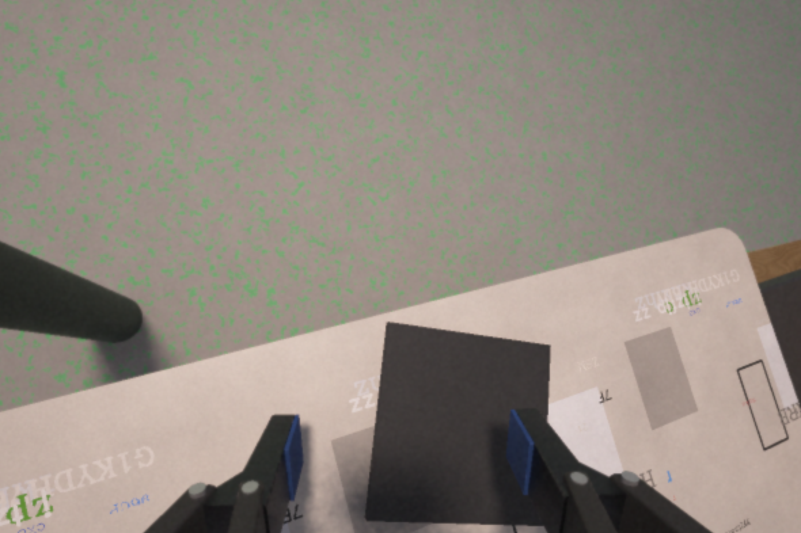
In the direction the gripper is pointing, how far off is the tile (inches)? Ignoring sideways offset, the tile is ahead of the fingertips along the tool axis by 1.1 inches.
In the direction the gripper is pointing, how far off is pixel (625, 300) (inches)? Ignoring sideways offset, pixel (625, 300) is ahead of the fingertips along the tool axis by 3.3 inches.
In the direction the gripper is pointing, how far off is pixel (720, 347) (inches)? Ignoring sideways offset, pixel (720, 347) is ahead of the fingertips along the tool axis by 3.3 inches.
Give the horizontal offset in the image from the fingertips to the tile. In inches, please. The TCP must translate sideways to align with the tile, by 1.0 inches to the right.
